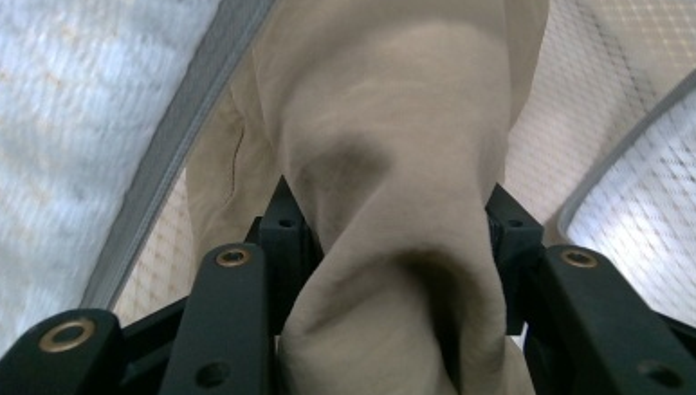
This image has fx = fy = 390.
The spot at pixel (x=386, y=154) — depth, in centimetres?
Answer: About 6.7 centimetres.
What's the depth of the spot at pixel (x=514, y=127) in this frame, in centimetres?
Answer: About 18.0 centimetres.
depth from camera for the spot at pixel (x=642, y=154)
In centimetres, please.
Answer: About 17.9 centimetres.
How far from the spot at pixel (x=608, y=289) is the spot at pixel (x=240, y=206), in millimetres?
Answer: About 106 millimetres.
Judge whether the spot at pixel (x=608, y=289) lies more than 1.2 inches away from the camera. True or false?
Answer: True.
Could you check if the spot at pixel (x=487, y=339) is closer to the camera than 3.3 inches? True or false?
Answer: True.
